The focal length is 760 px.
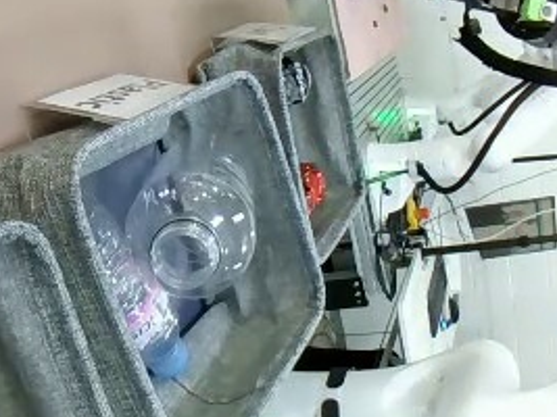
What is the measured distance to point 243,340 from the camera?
2.079 feet

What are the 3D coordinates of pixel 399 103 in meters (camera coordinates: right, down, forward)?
(0.451, -0.394, 2.779)

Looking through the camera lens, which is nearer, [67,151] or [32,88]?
[67,151]

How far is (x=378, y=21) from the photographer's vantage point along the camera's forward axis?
2241mm

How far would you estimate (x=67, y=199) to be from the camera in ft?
1.219

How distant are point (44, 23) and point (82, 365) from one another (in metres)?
0.257

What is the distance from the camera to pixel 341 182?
3.259 feet

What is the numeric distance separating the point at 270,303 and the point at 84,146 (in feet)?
1.061

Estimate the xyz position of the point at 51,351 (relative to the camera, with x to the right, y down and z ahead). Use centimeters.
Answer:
(-11.7, 7.3, 37.2)

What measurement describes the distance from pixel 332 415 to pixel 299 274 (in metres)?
0.360

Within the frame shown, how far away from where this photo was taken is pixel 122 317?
38.8 centimetres

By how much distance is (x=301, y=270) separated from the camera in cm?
66.2

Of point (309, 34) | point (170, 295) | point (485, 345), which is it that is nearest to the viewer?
point (170, 295)

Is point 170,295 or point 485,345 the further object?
point 485,345

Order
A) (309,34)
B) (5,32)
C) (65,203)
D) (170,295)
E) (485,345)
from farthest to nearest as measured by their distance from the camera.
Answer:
1. (485,345)
2. (309,34)
3. (170,295)
4. (5,32)
5. (65,203)

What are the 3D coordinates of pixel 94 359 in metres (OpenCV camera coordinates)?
(-0.098, 0.081, 0.393)

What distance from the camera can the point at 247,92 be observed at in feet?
2.037

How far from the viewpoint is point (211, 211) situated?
2.168 feet

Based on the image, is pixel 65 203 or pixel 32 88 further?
pixel 32 88

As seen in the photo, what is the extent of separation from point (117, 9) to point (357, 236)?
4.941 feet

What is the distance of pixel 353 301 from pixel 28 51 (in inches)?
66.58

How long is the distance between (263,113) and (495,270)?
3200 mm

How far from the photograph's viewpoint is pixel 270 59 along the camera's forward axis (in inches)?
27.74
